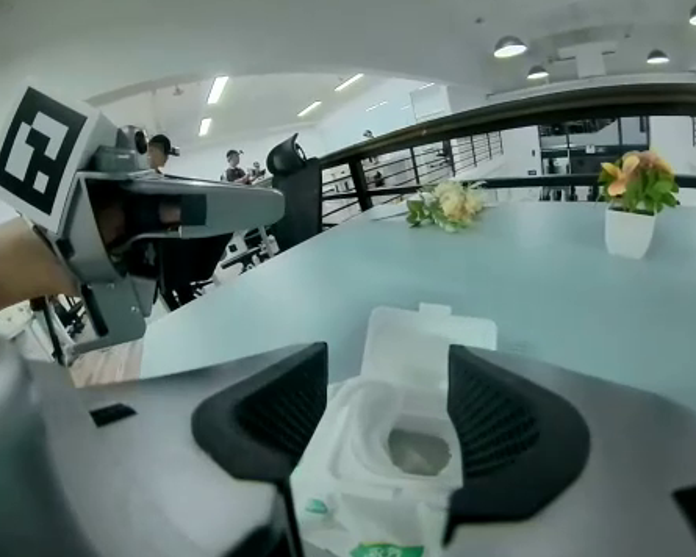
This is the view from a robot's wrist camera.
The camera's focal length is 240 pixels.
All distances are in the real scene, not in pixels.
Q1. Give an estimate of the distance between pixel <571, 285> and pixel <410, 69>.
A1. Close to 4.43 metres.

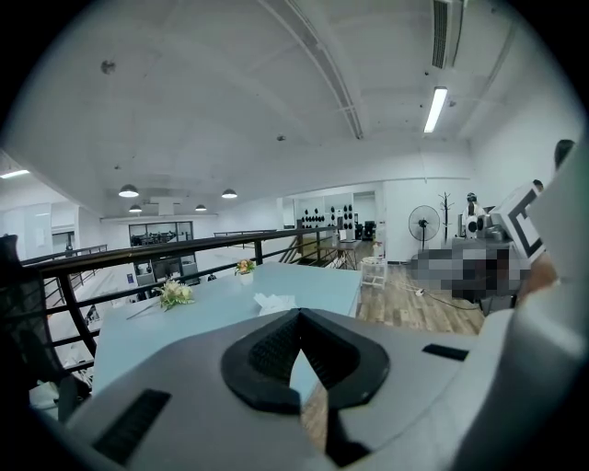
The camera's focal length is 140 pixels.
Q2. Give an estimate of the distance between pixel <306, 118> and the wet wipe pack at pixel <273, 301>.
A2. Close to 3.53 metres.

